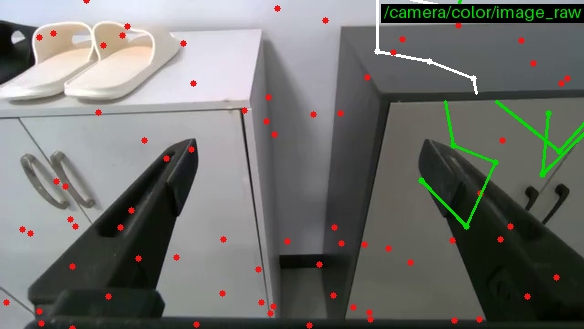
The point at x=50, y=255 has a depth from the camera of 46.3 centimetres.
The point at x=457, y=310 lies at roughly 59.8 centimetres from the camera.
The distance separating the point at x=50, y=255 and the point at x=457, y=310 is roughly 74.9 centimetres.
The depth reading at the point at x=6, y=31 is 40.9 centimetres.
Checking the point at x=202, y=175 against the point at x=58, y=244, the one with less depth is the point at x=202, y=175.
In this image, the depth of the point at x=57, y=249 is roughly 45.4 centimetres.
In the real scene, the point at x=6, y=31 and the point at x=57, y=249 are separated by 32.4 centimetres, point to point.
